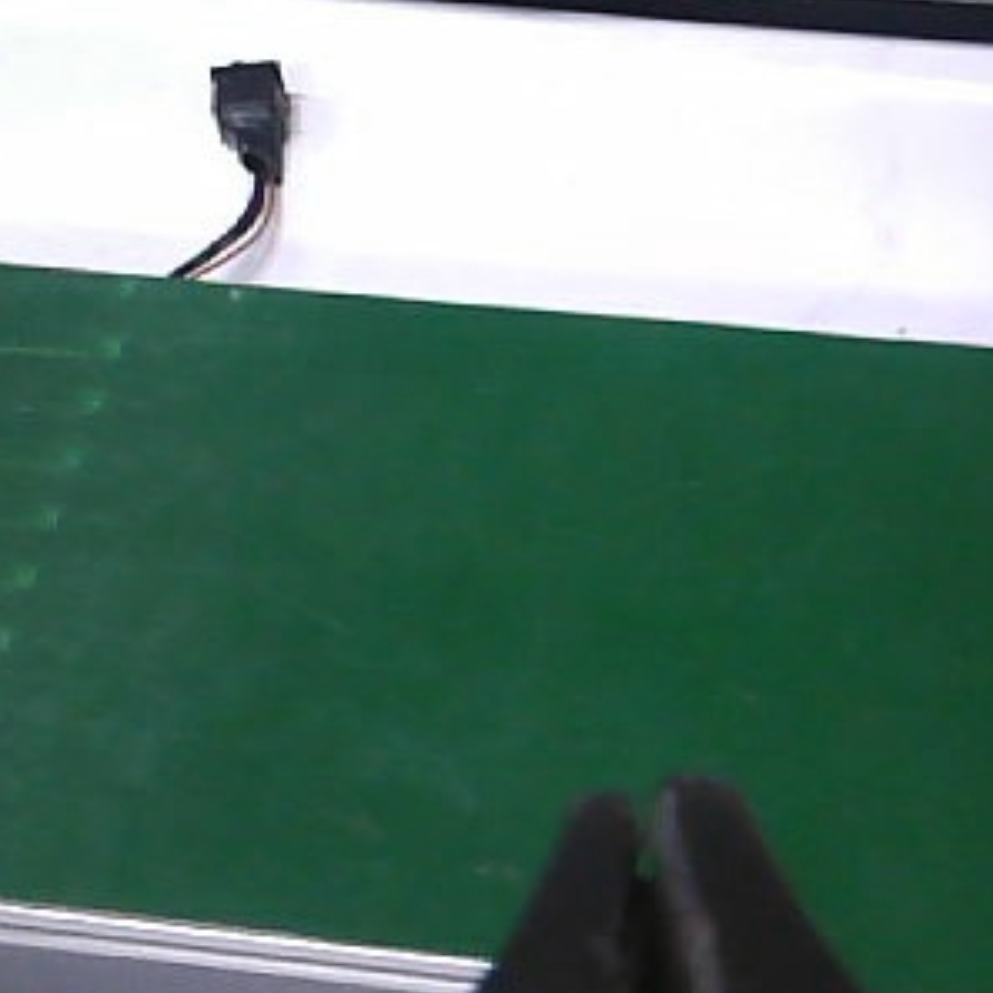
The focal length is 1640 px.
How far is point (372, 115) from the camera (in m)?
0.505
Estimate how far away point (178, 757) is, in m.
0.316
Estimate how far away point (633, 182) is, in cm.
48.7
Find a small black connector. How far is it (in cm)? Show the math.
Pixel: (249, 105)
Endpoints: (248, 66), (258, 176)
Span in the image = sqrt((258 - 248)^2 + (176 - 66)^2) = 110 px
Real span: about 3.4 cm
Distance = focal length * real span / span in the image = 1640 * 3.4 / 110 = 50.7 cm
